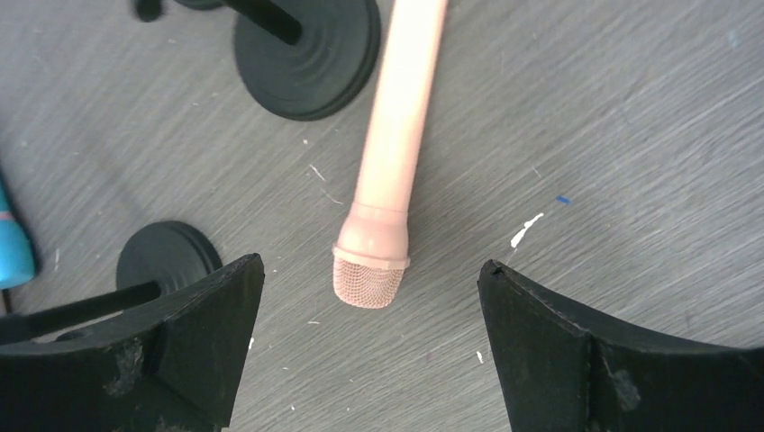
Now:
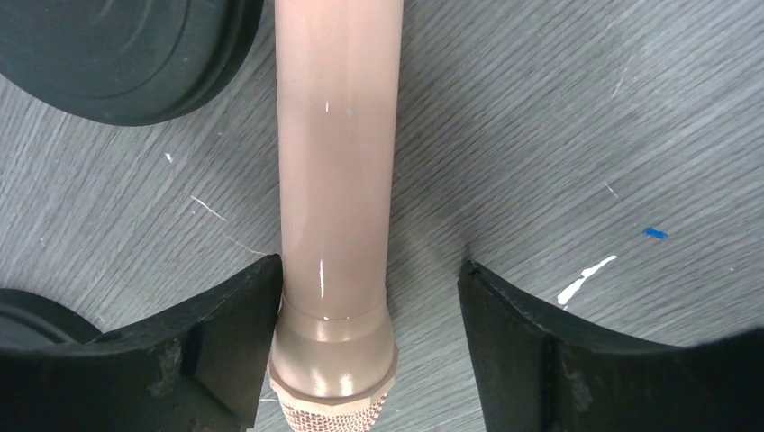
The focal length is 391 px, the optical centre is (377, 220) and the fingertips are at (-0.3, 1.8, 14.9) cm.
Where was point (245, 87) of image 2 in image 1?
[355, 108]
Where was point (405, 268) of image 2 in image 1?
[423, 216]
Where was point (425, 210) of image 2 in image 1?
[437, 179]
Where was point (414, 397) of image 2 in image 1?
[416, 322]
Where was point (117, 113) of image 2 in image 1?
[290, 110]
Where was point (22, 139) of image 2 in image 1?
[232, 127]
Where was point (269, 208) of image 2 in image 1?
[351, 174]
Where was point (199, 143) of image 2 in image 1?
[324, 135]
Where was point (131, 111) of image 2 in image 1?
[298, 109]
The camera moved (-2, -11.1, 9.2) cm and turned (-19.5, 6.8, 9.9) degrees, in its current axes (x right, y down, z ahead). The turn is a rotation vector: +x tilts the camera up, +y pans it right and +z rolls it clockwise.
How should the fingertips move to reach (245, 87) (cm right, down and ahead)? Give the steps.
Match in image 1: (355, 108)
Lens distortion: small
Corrected for the turn = (355, 108) rotated by (19.5, -6.8, -9.9) degrees = (263, -51)
Parallax in y = -51 - 87 = -138 px
Pixels from centre = -51 - 220 = -271 px
Depth = (focal length · move down - pixels from centre · move ahead) / parallax = (391 · (-11.1) - (-271) · 9.2) / (-138) = (-4340.1 - (-2493.2)) / (-138) = -1846.9 / (-138) = 13.4 cm
Right of the camera = (x - centre x) · depth / focal length = (245 - 377) · 13.4 / 391 = -4.5 cm
Down from the camera = (y - centre y) · depth / focal length = (87 - 220) · 13.4 / 391 = -4.6 cm
Offset = (right, down, depth) - fingertips = (-4.5, -4.6, 13.4) - (-0.3, 1.8, 14.9) = (-4.2, -6.4, -1.5) cm
Between the fingers? no
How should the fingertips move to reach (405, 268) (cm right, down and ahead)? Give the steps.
Match in image 1: (423, 216)
Lens distortion: small
Corrected for the turn = (423, 216) rotated by (19.5, -6.8, -9.9) degrees = (364, 74)
Parallax in y = 74 - 268 = -194 px
Pixels from centre = 74 - 220 = -146 px
Depth = (focal length · move down - pixels from centre · move ahead) / parallax = (391 · (-11.1) - (-146) · 9.2) / (-194) = (-4340.1 - (-1343.2)) / (-194) = -2996.9 / (-194) = 15.4 cm
Right of the camera = (x - centre x) · depth / focal length = (405 - 377) · 15.4 / 391 = 1.1 cm
Down from the camera = (y - centre y) · depth / focal length = (268 - 220) · 15.4 / 391 = 1.9 cm
Offset = (right, down, depth) - fingertips = (1.1, 1.9, 15.4) - (-0.3, 1.8, 14.9) = (1.4, 0.1, 0.5) cm
Between the fingers? yes
